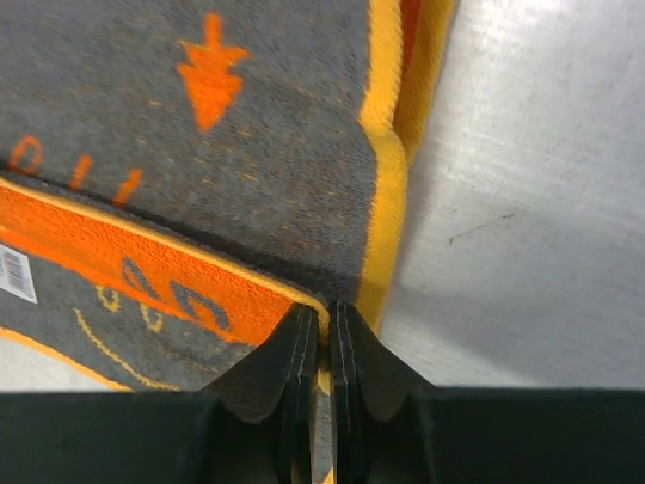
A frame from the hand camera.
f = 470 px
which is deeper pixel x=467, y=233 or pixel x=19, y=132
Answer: Pixel x=19, y=132.
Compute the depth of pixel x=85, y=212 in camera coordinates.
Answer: 7.7 in.
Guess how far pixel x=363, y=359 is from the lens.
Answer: 3.7 in.
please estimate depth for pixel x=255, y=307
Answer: 6.9 in.
